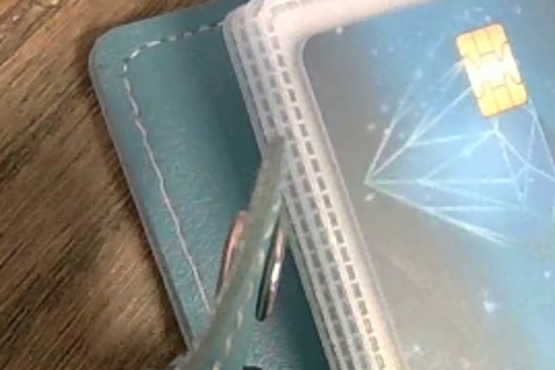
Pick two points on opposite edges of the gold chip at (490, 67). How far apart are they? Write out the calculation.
True span ≈ 1.1 cm
Opposite edges: (477, 30), (505, 108)
Span in the image = √((505 − 477)² + (108 − 30)²) = 83 px
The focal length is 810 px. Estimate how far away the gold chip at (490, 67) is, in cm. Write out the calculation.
Distance from the camera = focal length × true span ÷ span in the image = 810 × 1.1 ÷ 83 = 10.7 cm
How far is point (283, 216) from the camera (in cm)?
9.4
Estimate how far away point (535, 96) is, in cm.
10.6
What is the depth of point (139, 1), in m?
0.11
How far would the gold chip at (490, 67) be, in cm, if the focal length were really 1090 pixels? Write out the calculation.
Distance from the camera = focal length × true span ÷ span in the image = 1090 × 1.1 ÷ 83 = 14.4 cm
